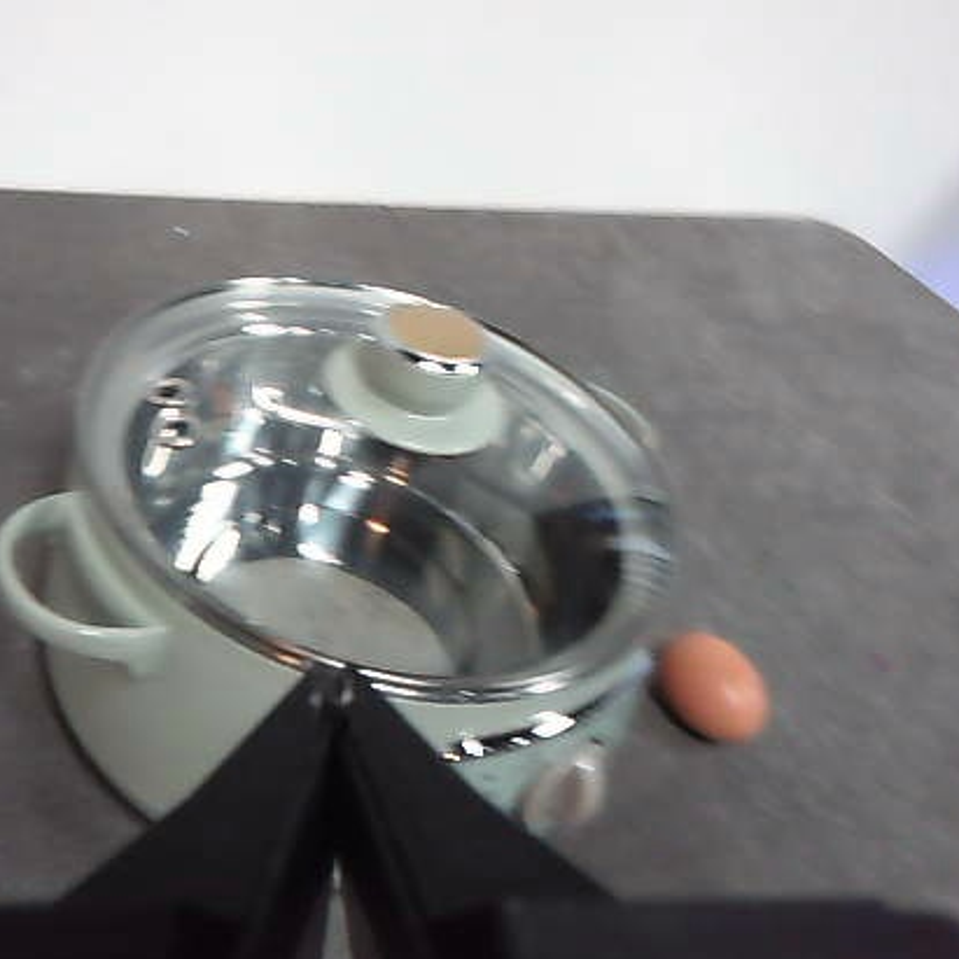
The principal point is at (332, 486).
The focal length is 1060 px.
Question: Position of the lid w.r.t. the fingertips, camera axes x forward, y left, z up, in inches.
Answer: [15.4, -0.8, 1.0]

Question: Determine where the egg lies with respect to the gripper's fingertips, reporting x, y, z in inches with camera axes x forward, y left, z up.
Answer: [14.8, -7.2, -2.8]

